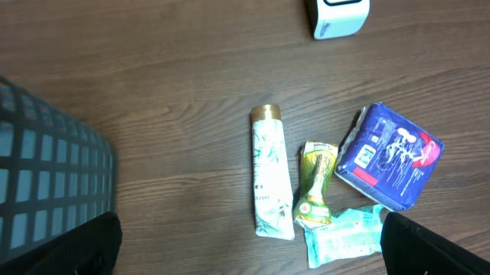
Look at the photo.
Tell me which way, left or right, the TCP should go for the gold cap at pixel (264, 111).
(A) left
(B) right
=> B
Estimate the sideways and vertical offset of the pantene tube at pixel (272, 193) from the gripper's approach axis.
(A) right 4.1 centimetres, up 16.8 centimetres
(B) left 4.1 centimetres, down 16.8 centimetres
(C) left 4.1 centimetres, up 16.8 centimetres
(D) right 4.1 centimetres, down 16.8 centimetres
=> D
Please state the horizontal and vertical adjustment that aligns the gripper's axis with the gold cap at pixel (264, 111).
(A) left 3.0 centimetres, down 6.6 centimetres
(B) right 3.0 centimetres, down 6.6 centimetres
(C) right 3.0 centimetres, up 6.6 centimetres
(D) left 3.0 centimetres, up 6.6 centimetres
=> B
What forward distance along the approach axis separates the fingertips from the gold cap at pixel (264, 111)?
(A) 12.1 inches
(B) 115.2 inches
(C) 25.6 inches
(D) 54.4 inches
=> A
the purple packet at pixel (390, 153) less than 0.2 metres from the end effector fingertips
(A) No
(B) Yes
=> A
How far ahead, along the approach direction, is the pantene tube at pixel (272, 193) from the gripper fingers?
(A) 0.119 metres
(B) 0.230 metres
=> B
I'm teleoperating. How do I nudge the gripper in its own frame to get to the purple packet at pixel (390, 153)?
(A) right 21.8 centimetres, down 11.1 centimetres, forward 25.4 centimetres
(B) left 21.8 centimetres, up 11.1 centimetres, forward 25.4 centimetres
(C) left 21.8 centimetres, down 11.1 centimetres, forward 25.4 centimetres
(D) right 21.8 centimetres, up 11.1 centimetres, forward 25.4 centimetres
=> A
